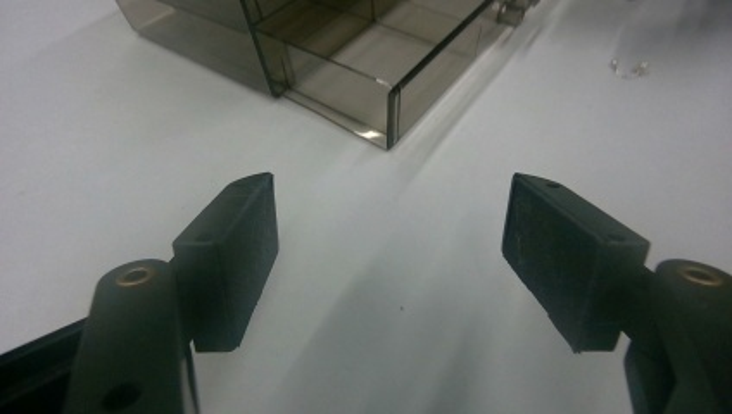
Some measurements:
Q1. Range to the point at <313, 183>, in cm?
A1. 15.5 centimetres

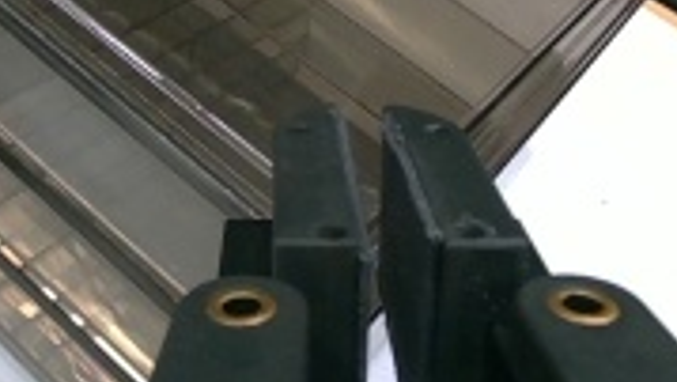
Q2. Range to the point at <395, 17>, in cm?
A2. 23.5 centimetres

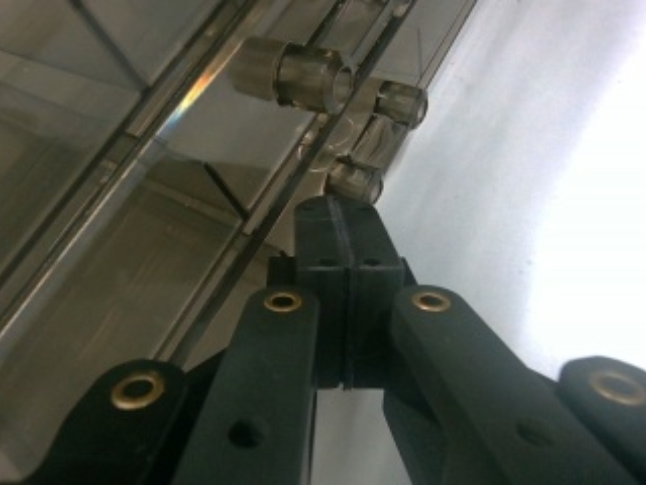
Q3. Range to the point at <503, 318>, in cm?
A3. 10.2 centimetres

